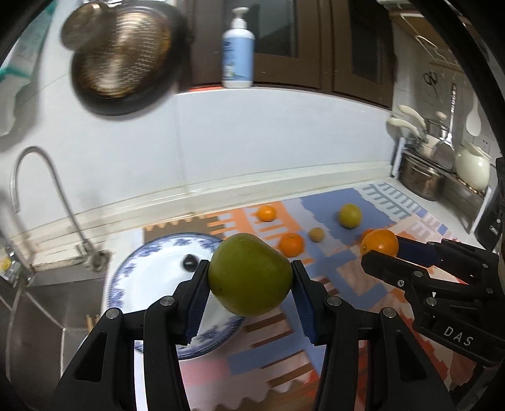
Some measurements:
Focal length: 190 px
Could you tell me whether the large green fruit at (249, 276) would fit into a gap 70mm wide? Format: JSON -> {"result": true}
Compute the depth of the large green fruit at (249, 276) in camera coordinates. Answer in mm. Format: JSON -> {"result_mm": 95}
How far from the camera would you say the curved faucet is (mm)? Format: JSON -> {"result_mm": 275}
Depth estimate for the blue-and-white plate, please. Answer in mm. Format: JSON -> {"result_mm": 265}
